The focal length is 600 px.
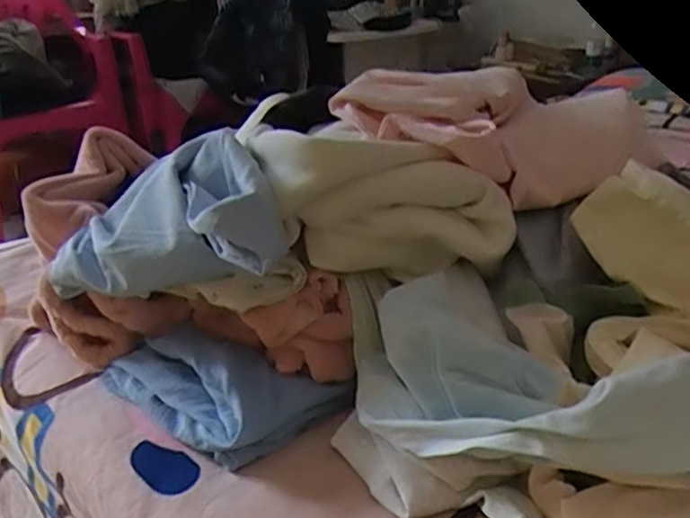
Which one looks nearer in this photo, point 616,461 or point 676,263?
point 616,461

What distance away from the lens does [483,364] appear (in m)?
0.45

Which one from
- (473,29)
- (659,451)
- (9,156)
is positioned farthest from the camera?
(473,29)

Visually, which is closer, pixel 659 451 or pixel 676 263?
pixel 659 451

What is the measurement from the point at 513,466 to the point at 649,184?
0.840ft

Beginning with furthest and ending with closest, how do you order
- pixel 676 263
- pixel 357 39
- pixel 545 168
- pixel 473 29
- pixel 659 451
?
pixel 473 29
pixel 357 39
pixel 545 168
pixel 676 263
pixel 659 451

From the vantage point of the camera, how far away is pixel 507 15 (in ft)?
6.76

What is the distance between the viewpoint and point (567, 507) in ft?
1.31

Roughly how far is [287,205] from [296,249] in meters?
0.06

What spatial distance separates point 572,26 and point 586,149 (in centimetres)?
164.1

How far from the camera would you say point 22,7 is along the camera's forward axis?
6.995 ft

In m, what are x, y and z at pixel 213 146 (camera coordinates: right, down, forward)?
(-0.123, -0.106, 0.565)

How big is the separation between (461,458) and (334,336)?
0.537 feet

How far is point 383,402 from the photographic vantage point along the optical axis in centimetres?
48.6

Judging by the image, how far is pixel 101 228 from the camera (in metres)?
0.58

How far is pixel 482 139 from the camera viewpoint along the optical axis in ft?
1.62

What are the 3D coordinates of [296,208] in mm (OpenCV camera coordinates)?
(-40, -42, 496)

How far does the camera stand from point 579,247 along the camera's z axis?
52.7cm

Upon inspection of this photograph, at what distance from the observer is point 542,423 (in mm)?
382

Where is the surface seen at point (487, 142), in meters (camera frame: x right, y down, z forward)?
(0.117, -0.096, 0.496)

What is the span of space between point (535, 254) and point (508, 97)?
0.16m

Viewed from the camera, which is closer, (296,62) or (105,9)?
(296,62)

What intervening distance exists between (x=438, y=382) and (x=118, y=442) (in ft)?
0.94
